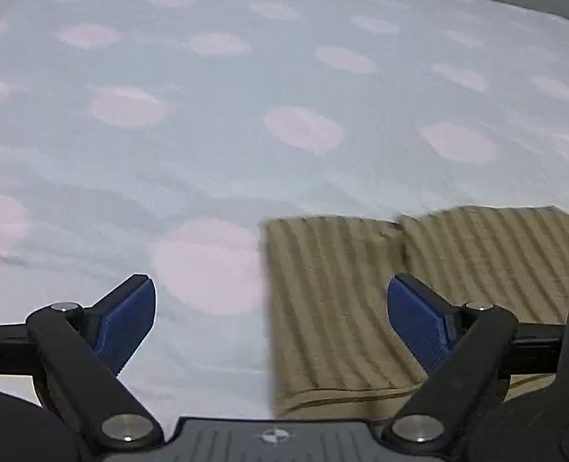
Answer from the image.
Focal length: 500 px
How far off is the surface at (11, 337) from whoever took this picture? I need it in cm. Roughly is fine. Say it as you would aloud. nine centimetres
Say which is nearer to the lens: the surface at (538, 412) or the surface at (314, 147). the surface at (538, 412)
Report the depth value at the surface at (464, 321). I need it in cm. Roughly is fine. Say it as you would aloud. eleven centimetres
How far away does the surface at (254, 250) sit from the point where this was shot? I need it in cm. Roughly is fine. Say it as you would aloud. twenty-nine centimetres
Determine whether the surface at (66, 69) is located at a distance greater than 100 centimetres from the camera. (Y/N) N
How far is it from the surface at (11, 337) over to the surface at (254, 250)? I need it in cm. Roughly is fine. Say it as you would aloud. twenty centimetres
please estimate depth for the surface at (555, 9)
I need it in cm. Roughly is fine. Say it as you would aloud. one hundred sixty-five centimetres
